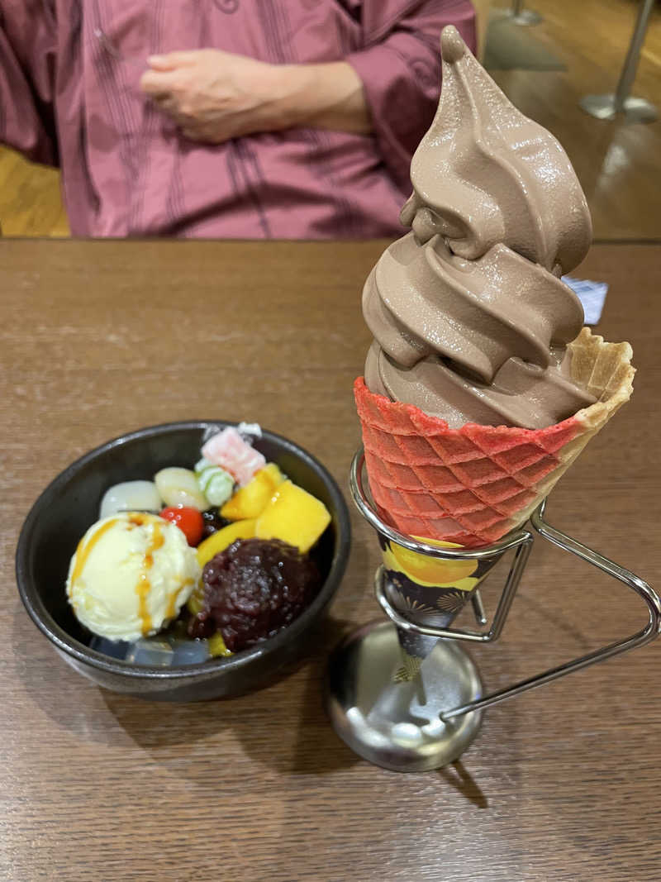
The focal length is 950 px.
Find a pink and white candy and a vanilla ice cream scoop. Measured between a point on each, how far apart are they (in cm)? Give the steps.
Pink and white candy: pixel (234, 455), depth ≈ 40.1 cm
Vanilla ice cream scoop: pixel (131, 575), depth ≈ 35.3 cm
Offset in the image plane ≈ 5.5 cm
Depth offset = 40.1 − 35.3 = 4.8 cm
Total distance = √(offset in the image plane² + depth offset²) = √(5.5² + 4.8²) = 7.3 cm
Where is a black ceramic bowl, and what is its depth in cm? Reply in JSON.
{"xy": [82, 510], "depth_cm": 38.7}
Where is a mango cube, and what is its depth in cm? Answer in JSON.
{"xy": [292, 517], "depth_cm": 38.0}
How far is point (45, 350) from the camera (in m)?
0.52
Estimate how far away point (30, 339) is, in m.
0.52
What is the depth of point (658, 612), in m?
0.27
